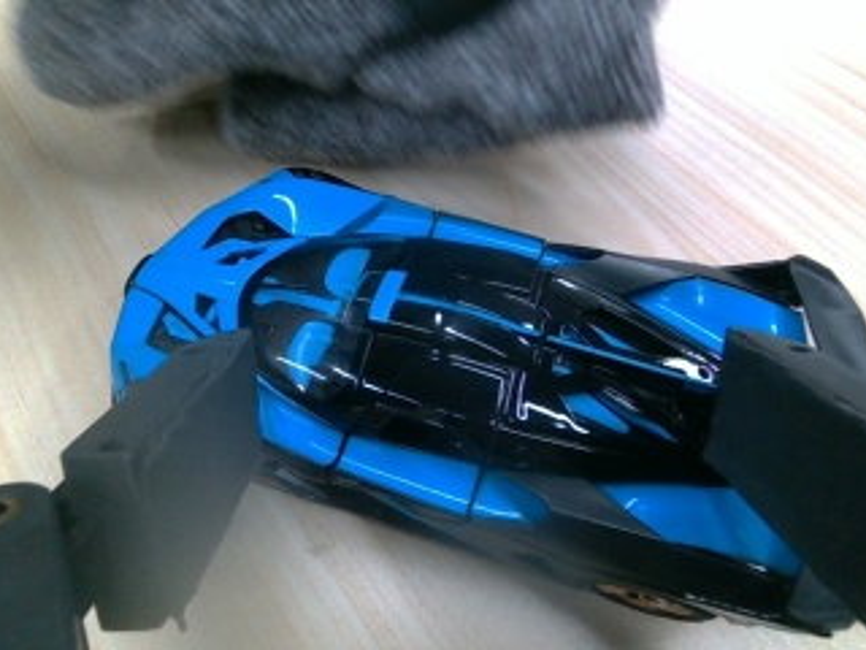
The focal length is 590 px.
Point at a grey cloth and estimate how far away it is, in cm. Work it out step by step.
Pixel: (380, 63)
Endpoints: (36, 82), (658, 82)
Apparent size = 658 − 36 = 622 px
True size ≈ 14.9 cm
Distance = focal length × true size ÷ apparent size = 590 × 14.9 ÷ 622 = 14.1 cm
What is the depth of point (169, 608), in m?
0.063
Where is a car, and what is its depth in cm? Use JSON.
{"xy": [491, 361], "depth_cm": 10.1}
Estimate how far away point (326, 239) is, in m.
0.128
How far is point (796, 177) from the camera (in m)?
0.171
